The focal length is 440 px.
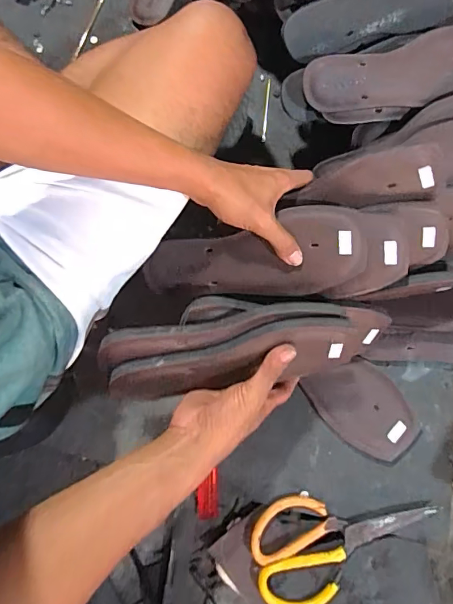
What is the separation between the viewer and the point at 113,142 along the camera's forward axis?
0.35 metres

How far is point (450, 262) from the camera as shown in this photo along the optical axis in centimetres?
50.0

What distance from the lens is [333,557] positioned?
1.897ft

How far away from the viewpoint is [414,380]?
590mm

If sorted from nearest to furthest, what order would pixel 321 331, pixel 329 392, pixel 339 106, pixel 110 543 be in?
1. pixel 110 543
2. pixel 321 331
3. pixel 339 106
4. pixel 329 392

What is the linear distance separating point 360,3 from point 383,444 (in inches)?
20.98

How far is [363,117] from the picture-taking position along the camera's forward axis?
50.3 cm

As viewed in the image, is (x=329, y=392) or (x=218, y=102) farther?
(x=329, y=392)

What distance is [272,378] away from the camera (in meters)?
0.45

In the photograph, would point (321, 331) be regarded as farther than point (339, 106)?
No

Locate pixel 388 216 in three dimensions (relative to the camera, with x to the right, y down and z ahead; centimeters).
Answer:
(16.7, -8.9, 43.0)

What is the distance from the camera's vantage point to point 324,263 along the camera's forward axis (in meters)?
0.45

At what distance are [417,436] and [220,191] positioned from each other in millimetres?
403

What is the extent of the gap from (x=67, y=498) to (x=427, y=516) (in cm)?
41.5

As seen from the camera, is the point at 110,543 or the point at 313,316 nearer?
the point at 110,543

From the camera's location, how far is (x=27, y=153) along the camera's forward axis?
1.106ft

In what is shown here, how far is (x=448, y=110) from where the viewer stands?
18.72 inches

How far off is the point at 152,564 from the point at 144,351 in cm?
29.3

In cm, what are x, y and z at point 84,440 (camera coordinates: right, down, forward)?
(-17.1, 16.0, 61.9)

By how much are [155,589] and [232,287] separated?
0.37 metres

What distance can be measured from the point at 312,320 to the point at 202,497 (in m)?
0.28

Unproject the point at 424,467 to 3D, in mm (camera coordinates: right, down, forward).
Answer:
(247, 195, 580)

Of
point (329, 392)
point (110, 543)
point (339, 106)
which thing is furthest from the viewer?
point (329, 392)
